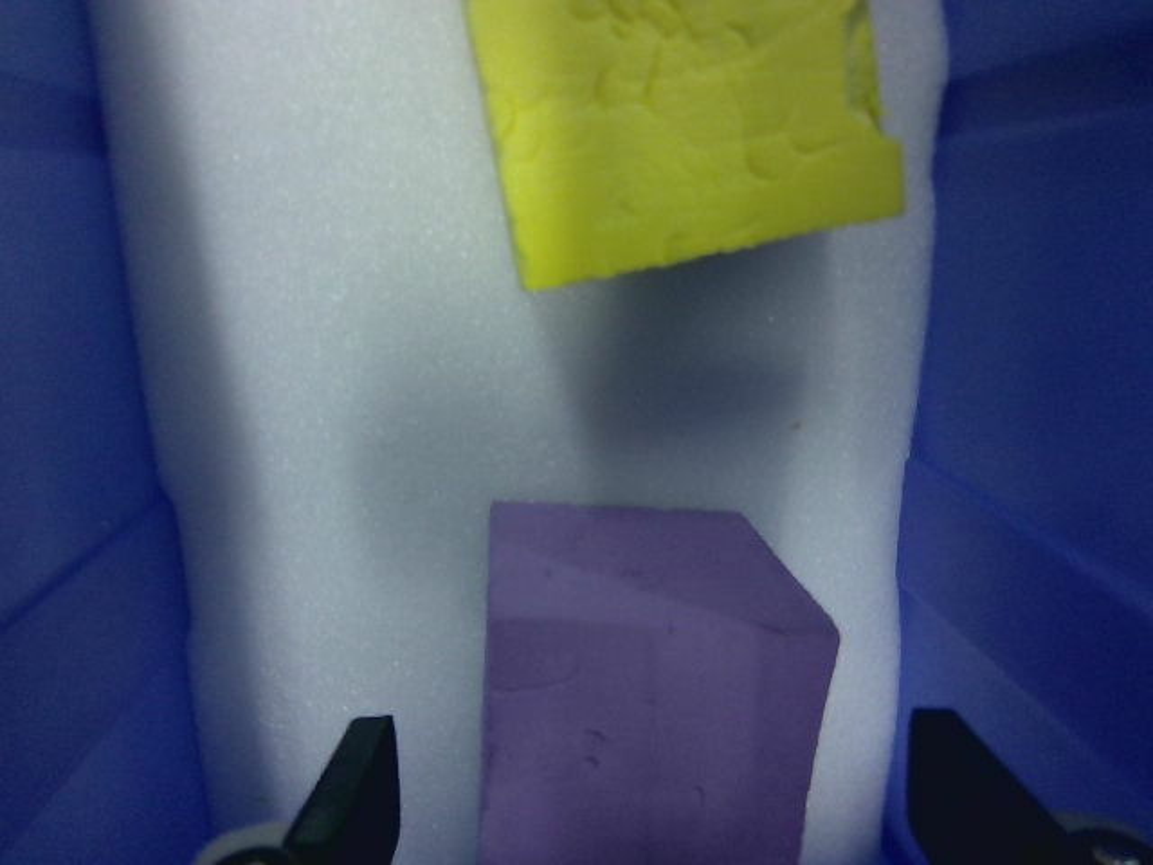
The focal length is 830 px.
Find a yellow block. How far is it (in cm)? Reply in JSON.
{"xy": [694, 136], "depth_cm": 11.8}
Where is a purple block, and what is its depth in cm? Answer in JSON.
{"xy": [649, 705], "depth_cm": 14.2}
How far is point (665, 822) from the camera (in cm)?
14.7
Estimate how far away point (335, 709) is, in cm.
20.1
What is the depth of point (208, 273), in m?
0.175
